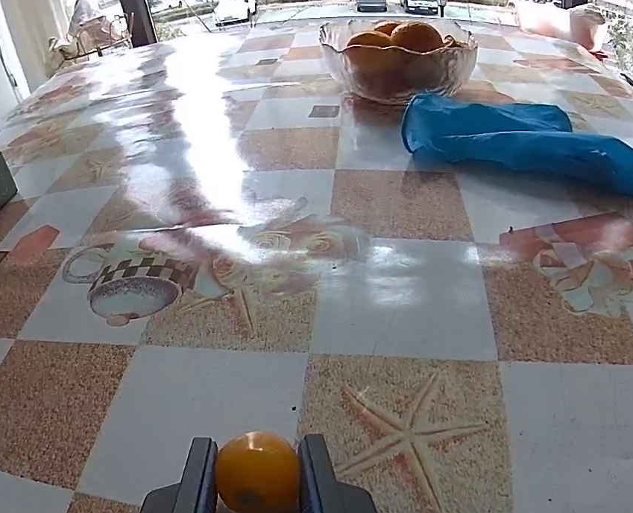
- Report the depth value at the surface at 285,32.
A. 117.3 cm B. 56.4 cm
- B. 56.4 cm
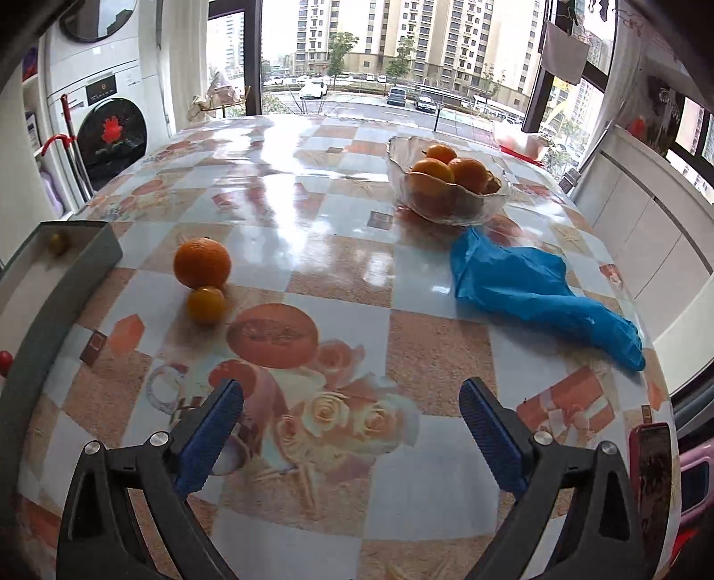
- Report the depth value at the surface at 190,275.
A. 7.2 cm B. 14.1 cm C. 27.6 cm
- B. 14.1 cm
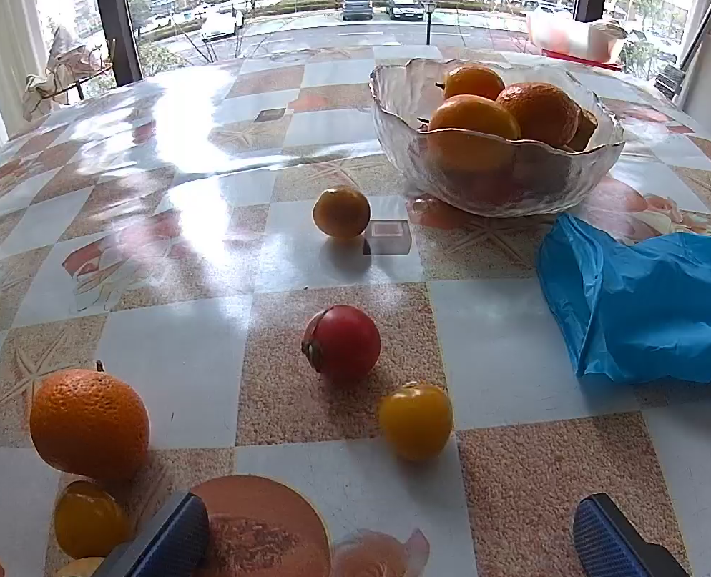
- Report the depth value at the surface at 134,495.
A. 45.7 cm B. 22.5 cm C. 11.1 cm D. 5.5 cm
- C. 11.1 cm
